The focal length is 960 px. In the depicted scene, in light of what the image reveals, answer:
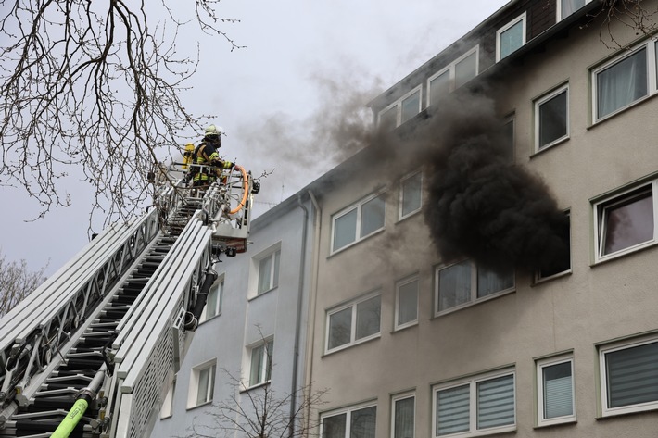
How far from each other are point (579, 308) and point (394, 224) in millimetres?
5865

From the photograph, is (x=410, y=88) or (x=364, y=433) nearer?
(x=364, y=433)

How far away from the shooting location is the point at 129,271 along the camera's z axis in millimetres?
11227

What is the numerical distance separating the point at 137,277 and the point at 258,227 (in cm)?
1246

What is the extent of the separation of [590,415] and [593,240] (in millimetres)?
2520

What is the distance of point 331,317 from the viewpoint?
19.8 metres

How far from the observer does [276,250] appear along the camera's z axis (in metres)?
23.0

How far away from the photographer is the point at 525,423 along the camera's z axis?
1355cm

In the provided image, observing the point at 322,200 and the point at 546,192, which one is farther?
the point at 322,200

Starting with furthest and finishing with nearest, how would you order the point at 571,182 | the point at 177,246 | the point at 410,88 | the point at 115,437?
the point at 410,88 > the point at 571,182 > the point at 177,246 > the point at 115,437

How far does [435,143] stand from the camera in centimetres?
1711

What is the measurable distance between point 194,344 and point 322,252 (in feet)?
18.7

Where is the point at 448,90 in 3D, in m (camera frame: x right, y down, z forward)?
(2.30, -2.49, 18.58)

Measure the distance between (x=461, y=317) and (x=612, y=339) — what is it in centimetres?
355

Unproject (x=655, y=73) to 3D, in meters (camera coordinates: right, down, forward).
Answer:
(4.54, -2.02, 13.35)

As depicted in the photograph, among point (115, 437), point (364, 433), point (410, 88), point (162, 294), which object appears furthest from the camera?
point (410, 88)

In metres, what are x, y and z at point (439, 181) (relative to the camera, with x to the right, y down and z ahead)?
(1.88, -0.65, 16.31)

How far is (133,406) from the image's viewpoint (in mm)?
7223

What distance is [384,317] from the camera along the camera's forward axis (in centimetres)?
1784

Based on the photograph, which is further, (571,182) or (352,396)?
(352,396)

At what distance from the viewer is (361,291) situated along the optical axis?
18.9 m

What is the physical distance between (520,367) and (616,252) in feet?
7.26

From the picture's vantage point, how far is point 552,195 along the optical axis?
1462 cm
